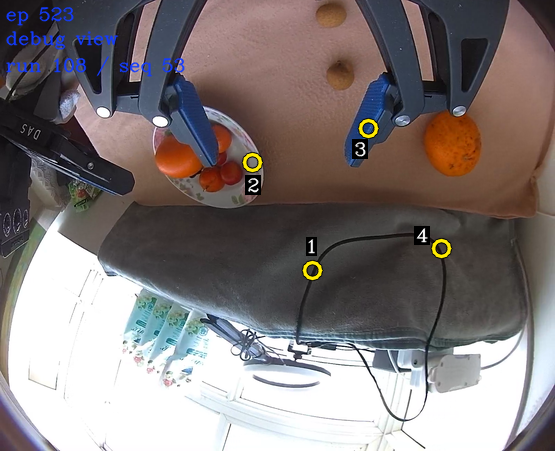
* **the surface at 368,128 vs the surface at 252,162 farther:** the surface at 252,162
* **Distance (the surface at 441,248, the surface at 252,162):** 27.4 cm
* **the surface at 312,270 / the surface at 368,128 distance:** 19.5 cm
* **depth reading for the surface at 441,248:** 22.2 cm
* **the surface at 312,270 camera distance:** 24.7 cm
